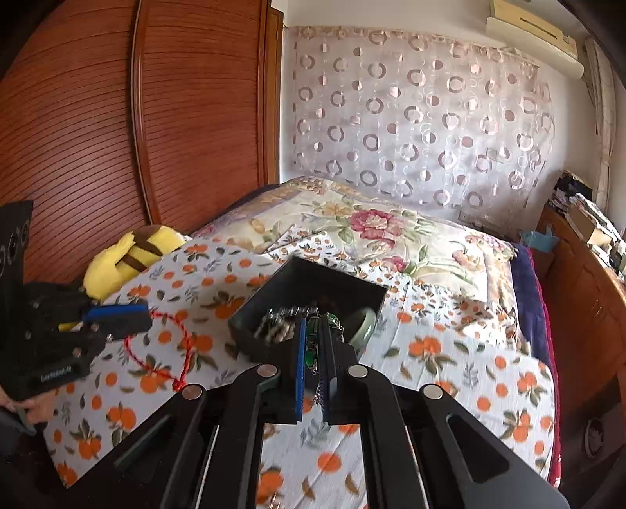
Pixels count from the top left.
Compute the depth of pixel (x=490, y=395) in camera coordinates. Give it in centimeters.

19.3 cm

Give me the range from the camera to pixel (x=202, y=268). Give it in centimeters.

37.4 cm

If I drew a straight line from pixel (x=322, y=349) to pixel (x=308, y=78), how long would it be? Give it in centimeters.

229.7 cm

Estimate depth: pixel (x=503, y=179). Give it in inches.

53.5 in

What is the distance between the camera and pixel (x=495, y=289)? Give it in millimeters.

742 mm

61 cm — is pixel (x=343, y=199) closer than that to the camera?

nope

